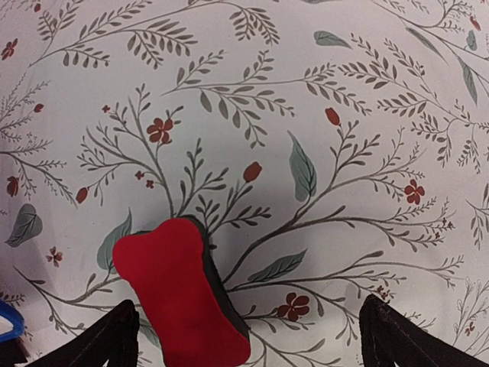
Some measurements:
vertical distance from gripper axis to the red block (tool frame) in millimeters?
up: 9 millimeters
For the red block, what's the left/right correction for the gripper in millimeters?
left: 26 millimeters
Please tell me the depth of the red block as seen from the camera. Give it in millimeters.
92 millimeters
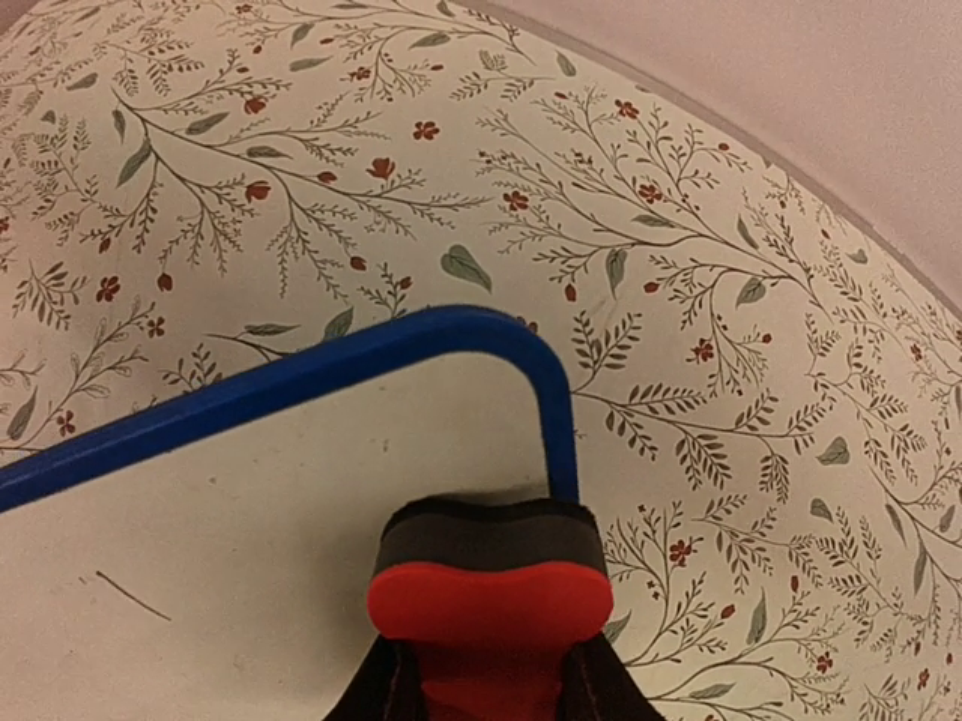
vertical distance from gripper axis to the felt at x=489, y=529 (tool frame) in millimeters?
up: 30 millimeters
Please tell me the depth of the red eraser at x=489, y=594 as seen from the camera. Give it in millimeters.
70 millimeters
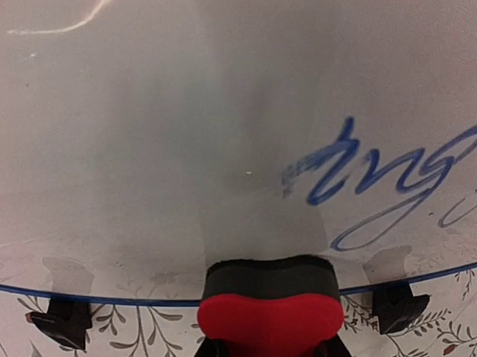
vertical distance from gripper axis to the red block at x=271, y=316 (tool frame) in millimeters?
up: 25 millimeters
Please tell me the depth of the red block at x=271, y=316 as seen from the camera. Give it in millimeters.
69 millimeters
